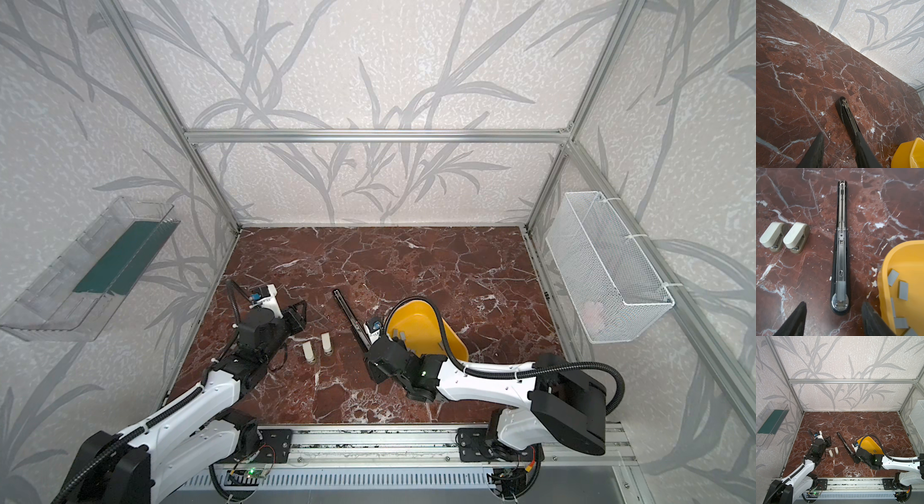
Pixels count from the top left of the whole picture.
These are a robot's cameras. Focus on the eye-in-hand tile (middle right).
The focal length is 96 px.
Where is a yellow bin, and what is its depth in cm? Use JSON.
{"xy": [884, 268], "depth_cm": 12.1}
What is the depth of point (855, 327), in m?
0.157
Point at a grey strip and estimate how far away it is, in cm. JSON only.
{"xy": [841, 290], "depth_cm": 15.2}
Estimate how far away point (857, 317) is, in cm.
16.2
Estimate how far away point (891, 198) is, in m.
0.246
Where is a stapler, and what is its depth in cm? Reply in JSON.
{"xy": [841, 253], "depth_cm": 17.6}
